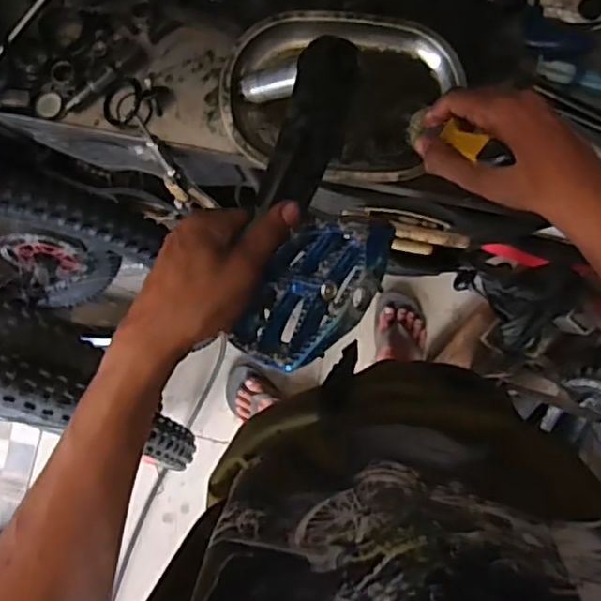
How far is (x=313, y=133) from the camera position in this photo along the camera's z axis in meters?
0.428

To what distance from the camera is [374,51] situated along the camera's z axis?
0.570 metres

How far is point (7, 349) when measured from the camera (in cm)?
78.9

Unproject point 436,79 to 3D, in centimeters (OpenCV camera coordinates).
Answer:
(12.8, -21.1, 56.2)

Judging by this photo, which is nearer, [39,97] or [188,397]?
[39,97]

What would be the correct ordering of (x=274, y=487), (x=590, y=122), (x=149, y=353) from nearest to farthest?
(x=149, y=353) < (x=274, y=487) < (x=590, y=122)

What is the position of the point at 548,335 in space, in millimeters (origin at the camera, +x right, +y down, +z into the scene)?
(524, 65, 1347)

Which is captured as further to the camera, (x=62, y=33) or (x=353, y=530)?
(x=62, y=33)

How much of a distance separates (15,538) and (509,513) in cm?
27.2

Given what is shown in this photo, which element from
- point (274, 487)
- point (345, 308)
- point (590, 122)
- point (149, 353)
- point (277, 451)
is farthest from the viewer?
point (590, 122)

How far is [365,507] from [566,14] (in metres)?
0.497

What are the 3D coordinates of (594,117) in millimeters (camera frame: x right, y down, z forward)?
(273, -172, 563)

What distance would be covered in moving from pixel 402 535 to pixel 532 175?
26.4 cm

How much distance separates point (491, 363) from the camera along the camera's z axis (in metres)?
1.324

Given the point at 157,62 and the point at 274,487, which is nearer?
the point at 274,487

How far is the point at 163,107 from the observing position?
577 millimetres

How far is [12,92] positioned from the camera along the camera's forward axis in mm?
563

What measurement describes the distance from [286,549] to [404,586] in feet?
0.259

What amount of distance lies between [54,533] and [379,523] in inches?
7.06

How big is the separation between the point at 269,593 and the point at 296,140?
0.907 ft

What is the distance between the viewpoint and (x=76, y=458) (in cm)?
36.0

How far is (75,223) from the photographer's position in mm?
831

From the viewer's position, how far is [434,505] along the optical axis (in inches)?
13.56
